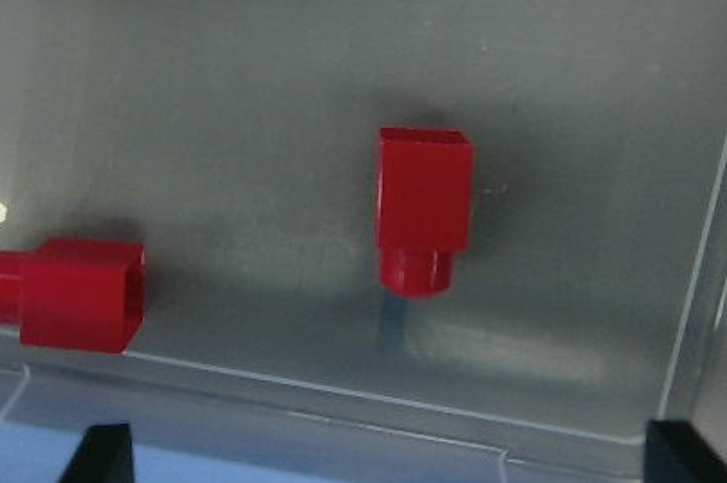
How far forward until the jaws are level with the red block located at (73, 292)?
roughly 12.9 centimeters
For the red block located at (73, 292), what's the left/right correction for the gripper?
10.1 centimeters to the left
